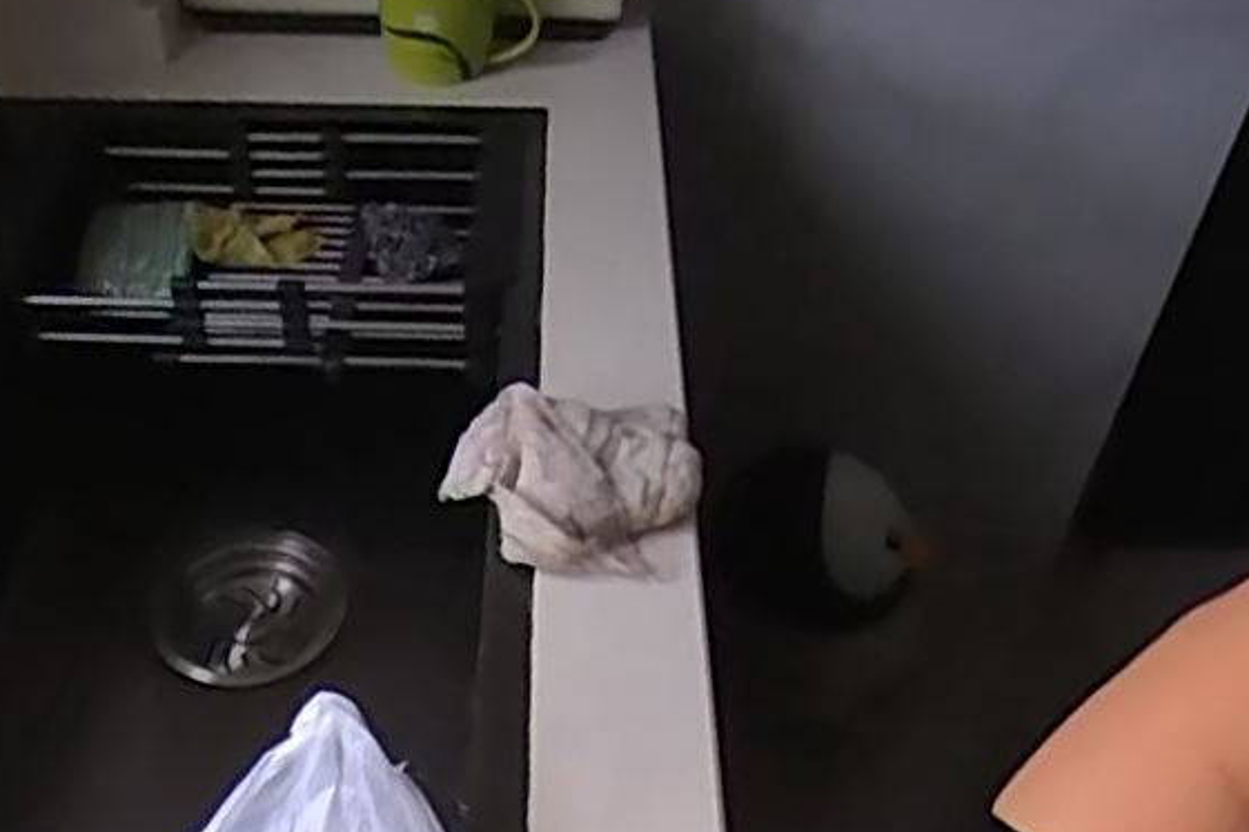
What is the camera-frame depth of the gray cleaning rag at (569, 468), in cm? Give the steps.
Edges: (438, 486), (701, 486)
Actual size parallel to the image plane: about 14.4 cm
Size in pixels = 701 - 438 = 263 px
Focal length: about 1320 px
Depth = focal length * actual size / size in pixels = 1320 * 14.4 / 263 = 72.3 cm
